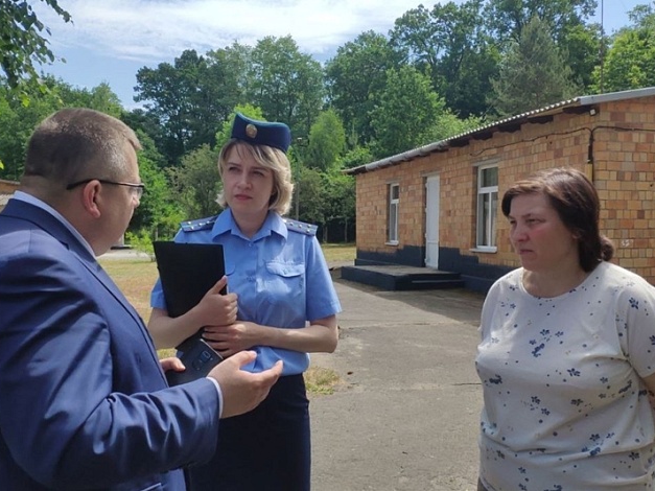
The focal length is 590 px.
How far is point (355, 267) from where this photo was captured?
1818 cm

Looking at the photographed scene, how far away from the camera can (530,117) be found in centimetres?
1132

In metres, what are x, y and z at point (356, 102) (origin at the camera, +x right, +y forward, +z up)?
(3.42, 69.59, 16.78)

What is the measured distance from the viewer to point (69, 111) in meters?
1.35

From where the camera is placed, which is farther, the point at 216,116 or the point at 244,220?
the point at 216,116

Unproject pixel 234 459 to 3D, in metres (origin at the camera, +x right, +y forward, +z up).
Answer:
(-0.34, 2.13, -0.78)

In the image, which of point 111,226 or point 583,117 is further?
point 583,117

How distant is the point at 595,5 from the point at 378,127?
94.7 ft

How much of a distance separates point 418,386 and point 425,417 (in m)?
1.01

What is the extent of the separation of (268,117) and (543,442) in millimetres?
70212

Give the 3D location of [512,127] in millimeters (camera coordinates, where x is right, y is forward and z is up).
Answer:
(3884, 12549, 2473)

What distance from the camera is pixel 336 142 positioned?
56059 millimetres

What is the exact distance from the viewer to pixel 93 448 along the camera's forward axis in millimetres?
1020

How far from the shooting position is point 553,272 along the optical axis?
2.12 m

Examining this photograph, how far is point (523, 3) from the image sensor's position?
213ft

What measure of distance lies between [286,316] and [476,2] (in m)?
74.9

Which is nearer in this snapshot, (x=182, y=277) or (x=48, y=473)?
(x=48, y=473)

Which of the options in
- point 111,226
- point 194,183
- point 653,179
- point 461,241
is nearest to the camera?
point 111,226

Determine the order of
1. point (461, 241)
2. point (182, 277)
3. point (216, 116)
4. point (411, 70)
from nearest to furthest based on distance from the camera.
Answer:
point (182, 277) → point (461, 241) → point (411, 70) → point (216, 116)

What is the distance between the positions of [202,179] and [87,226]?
37285 mm

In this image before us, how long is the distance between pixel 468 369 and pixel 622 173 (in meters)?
5.64

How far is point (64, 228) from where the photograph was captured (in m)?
1.24

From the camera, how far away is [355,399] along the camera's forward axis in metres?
5.65
